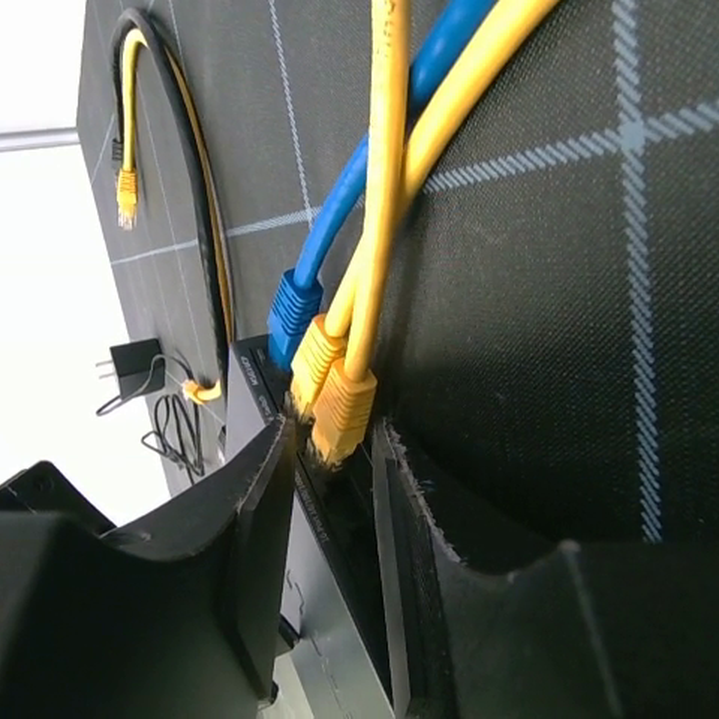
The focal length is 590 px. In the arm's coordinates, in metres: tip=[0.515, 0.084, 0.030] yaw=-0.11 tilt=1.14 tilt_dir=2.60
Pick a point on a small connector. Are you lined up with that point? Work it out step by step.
Small connector: at (343, 405)
Spot straight below the gripper: (332, 429)
Error right in the picture ≈ 0.007 m
Error up in the picture ≈ 0.011 m
Picture right, in the arm's axes = (cos(yaw), sin(yaw)) = (cos(-0.11), sin(-0.11)) = (0.994, -0.110)
Picture up, in the arm's axes = (-sin(yaw), cos(yaw)) = (0.110, 0.994)
Move = error right × picture right + error up × picture up = 0.007 × (0.994, -0.110) + 0.011 × (0.110, 0.994) = (0.008, 0.010) m
Goal = tip + move = (0.515, 0.084) + (0.008, 0.010) = (0.523, 0.094) m
Length of the move = √(0.008² + 0.010²) = 0.013 m
Lined up (within 0.02 m)? 0.013 < 0.02, so yes
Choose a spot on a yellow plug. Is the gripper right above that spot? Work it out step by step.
Yellow plug: at (126, 193)
Spot straight below the gripper: (332, 429)
Error right in the picture ≈ -0.319 m
Error up in the picture ≈ -0.004 m
Picture right, in the arm's axes = (cos(yaw), sin(yaw)) = (cos(-0.11), sin(-0.11)) = (0.994, -0.110)
Picture up, in the arm's axes = (-sin(yaw), cos(yaw)) = (0.110, 0.994)
Move = error right × picture right + error up × picture up = -0.319 × (0.994, -0.110) + (-0.004) × (0.110, 0.994) = (-0.318, 0.031) m
Goal = tip + move = (0.515, 0.084) + (-0.318, 0.031) = (0.197, 0.115) m
Length of the move = √((-0.318)² + 0.031²) = 0.320 m
Lined up (within 0.02 m)? 0.320 ≥ 0.02, so no
